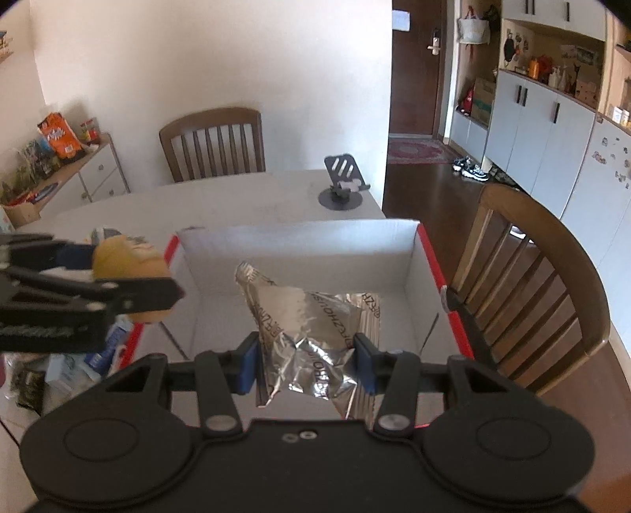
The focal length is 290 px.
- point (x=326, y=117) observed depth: 114.4 cm.
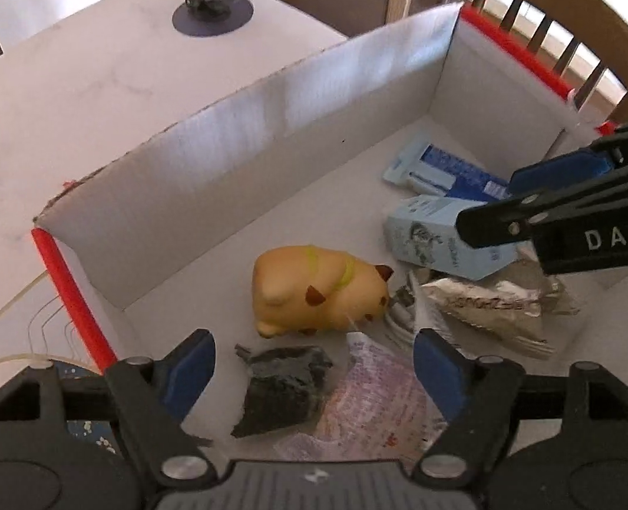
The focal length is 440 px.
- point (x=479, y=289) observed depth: 22.9 cm.
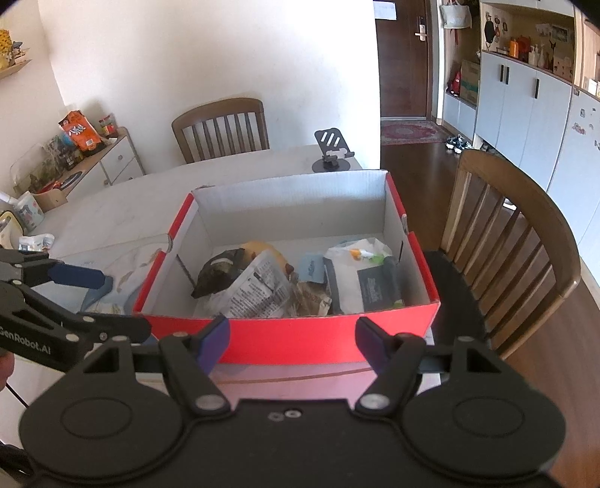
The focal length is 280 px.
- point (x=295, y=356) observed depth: 27.1 cm.
